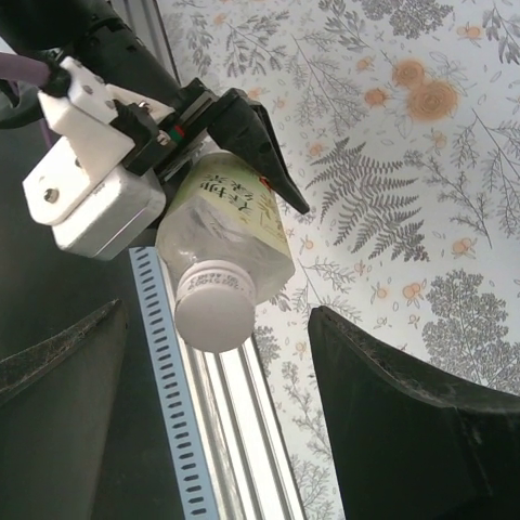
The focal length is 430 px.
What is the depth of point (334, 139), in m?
0.47
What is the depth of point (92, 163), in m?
0.15
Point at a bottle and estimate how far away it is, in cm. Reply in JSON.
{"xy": [222, 246], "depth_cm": 17.6}
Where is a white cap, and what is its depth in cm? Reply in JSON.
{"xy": [215, 298], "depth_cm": 15.0}
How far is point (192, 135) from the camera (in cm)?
20.0
